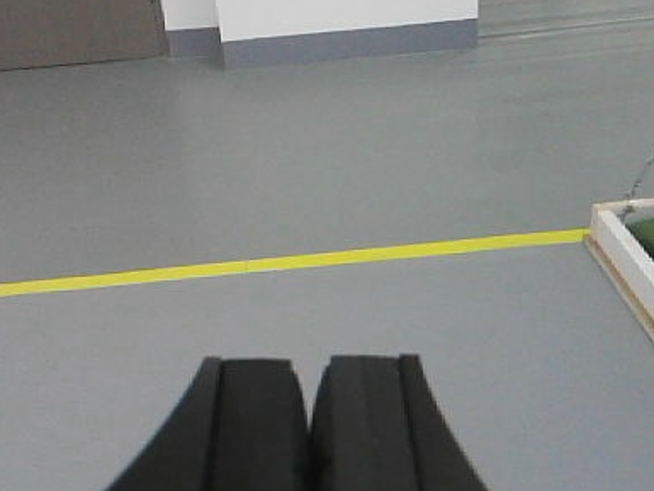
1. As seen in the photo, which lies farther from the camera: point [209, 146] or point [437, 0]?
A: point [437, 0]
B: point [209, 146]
A
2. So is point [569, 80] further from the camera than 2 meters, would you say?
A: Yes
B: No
A
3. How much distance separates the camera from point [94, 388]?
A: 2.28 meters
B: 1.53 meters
B
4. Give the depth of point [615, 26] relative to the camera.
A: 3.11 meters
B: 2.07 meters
A
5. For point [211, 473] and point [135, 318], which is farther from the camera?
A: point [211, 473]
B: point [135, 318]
B
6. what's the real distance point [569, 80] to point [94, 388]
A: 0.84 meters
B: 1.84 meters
B
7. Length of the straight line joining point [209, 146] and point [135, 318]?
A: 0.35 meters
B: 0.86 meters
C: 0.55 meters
B
